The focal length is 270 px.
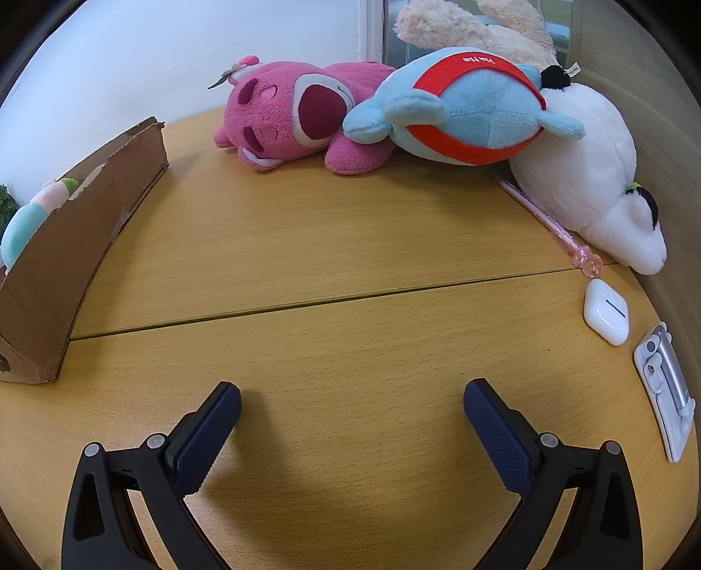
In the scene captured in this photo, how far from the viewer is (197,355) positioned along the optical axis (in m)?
0.127

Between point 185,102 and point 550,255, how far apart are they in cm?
95.8

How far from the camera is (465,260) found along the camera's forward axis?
0.164 meters

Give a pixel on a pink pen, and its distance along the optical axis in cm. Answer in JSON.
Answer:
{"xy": [548, 219], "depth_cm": 18.6}

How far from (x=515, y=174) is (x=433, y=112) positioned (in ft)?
0.487

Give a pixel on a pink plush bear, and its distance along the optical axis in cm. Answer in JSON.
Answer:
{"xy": [302, 114], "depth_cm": 19.3}

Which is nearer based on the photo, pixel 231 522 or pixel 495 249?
pixel 231 522

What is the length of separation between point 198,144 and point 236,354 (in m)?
0.414

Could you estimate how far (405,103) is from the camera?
0.120 m

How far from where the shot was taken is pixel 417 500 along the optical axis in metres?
0.087

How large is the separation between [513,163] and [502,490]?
10.40 inches

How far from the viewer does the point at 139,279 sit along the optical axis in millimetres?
161

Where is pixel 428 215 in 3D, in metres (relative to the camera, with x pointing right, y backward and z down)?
(0.060, -0.192, -0.068)

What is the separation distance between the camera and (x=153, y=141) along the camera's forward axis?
0.216 metres

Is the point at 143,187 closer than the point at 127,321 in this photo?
No

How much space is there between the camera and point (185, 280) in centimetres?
15.8

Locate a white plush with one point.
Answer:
[587, 176]

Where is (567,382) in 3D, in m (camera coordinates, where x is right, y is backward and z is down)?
(0.122, -0.110, 0.043)

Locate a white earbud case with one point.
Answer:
[607,316]

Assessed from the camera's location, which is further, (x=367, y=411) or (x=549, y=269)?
(x=549, y=269)

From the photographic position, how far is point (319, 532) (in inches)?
3.12
